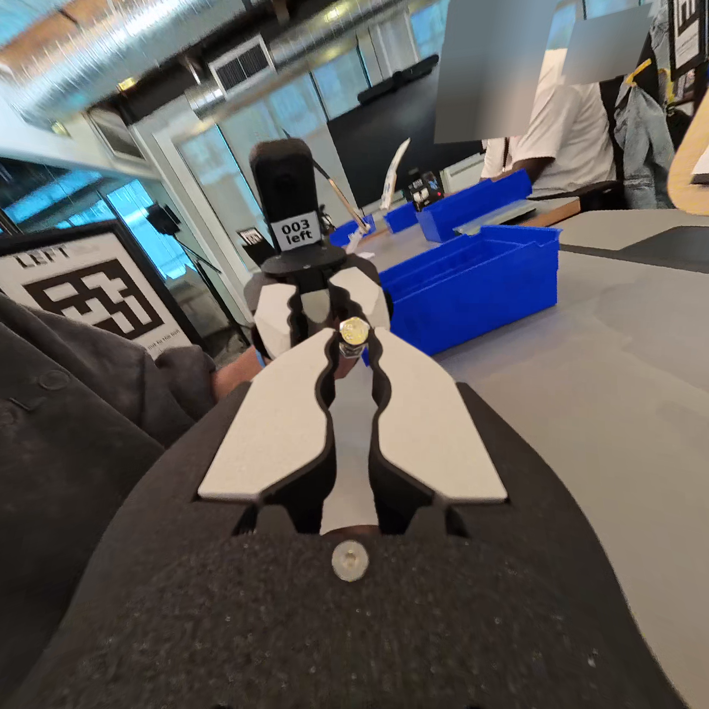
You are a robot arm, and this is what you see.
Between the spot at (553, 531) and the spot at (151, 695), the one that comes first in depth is the spot at (151, 695).
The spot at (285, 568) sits 1.9 inches from the camera.
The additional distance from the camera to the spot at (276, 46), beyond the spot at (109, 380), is 122.5 inches.
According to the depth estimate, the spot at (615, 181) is 38.1 inches from the camera.
